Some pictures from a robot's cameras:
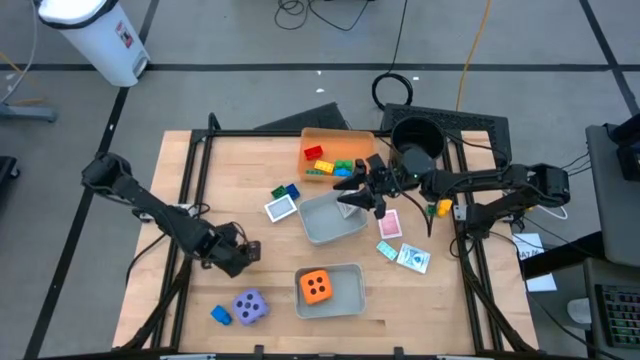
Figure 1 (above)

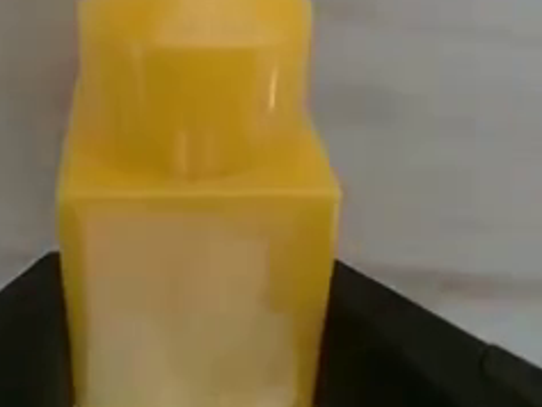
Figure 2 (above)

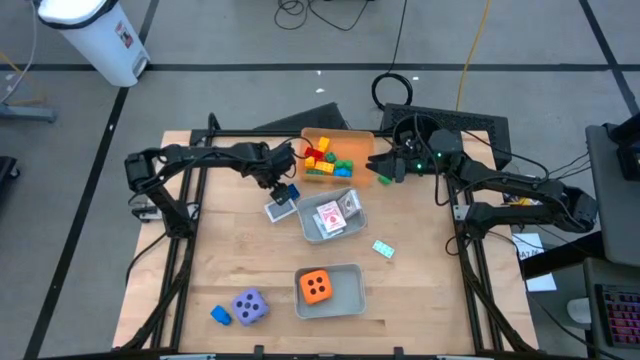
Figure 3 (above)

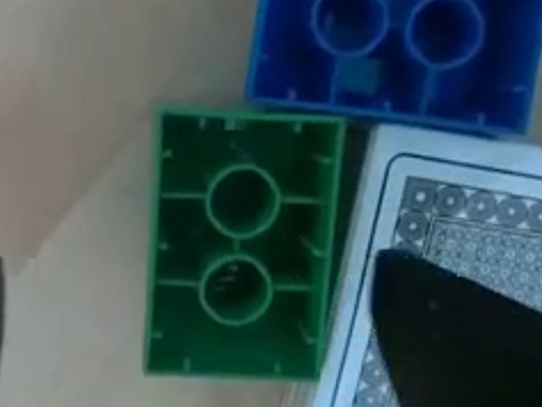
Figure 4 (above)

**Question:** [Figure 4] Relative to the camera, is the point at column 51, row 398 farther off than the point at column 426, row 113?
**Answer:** yes

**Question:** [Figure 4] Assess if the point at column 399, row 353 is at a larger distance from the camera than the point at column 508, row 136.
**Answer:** no

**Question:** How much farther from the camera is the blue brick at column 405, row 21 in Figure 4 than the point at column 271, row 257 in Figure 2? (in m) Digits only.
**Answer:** 0.040

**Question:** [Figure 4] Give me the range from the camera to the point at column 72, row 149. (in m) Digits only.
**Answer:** 0.141

